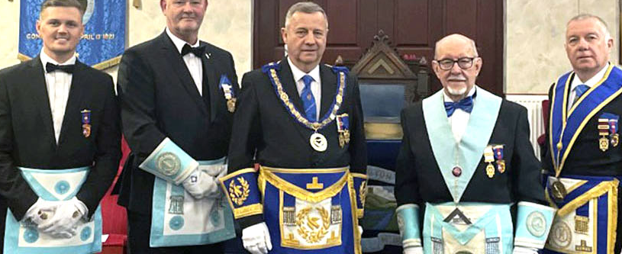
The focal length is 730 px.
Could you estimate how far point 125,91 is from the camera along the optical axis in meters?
2.63

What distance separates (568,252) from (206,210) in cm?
125

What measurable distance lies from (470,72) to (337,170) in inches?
21.5

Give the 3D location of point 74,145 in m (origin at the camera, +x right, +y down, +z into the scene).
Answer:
(-0.81, 0.06, 2.51)

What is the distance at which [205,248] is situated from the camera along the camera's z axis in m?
2.68

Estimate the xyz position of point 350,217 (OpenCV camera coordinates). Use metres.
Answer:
(0.14, 0.31, 2.49)

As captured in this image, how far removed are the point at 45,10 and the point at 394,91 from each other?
320 centimetres

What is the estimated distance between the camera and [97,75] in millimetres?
2622

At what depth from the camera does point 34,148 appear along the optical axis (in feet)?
8.12

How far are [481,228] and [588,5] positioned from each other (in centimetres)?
495

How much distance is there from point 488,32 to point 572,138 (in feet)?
14.6

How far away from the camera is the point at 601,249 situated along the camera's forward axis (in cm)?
234

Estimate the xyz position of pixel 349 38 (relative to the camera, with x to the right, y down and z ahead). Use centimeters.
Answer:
(36, -81, 673)

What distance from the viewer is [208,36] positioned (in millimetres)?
6770

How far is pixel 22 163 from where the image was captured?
2.48 meters

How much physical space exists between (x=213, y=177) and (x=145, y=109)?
1.12 feet

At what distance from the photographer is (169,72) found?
2.64 meters

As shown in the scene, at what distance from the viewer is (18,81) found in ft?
8.24
